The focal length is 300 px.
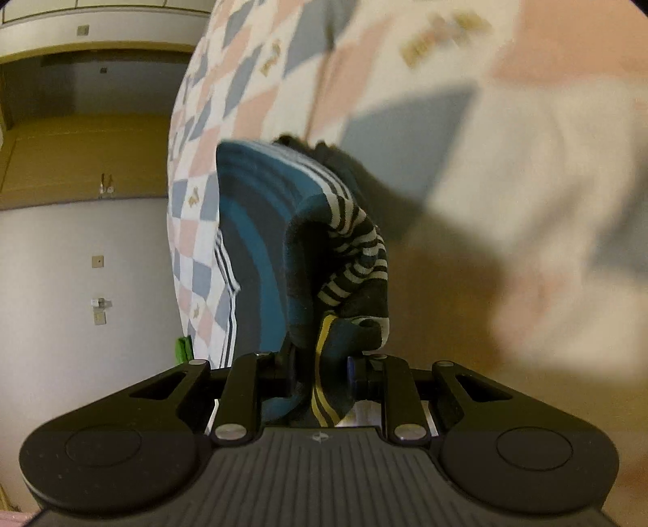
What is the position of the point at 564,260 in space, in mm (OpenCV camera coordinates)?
(142, -8, 134)

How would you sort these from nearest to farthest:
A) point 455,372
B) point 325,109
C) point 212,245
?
point 455,372 → point 325,109 → point 212,245

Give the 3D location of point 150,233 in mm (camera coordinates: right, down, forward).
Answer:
(-1271, -301, 2000)

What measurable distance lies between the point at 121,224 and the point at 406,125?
230.2 cm

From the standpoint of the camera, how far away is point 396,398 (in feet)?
0.24

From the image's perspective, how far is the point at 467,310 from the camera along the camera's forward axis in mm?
188

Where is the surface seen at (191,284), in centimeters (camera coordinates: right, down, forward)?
(-42.3, 3.5, 93.0)

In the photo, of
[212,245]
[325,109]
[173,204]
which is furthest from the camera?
[173,204]

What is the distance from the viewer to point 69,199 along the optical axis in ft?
5.28

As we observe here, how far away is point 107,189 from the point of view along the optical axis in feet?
5.84

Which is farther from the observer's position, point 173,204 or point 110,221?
point 110,221

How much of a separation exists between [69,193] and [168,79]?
2.06 metres

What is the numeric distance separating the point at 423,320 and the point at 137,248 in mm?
2219

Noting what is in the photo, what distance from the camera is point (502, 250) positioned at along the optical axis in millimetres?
165

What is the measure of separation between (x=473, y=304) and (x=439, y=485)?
16.9 cm

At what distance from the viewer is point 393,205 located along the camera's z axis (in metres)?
0.23

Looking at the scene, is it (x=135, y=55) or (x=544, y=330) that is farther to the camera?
(x=135, y=55)

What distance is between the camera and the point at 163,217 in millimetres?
2088

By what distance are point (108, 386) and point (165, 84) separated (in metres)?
3.30

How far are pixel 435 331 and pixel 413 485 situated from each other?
0.602 feet

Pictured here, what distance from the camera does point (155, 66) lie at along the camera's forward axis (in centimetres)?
248.1

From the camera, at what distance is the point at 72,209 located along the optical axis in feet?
5.53

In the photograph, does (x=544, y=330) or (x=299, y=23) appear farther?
(x=299, y=23)
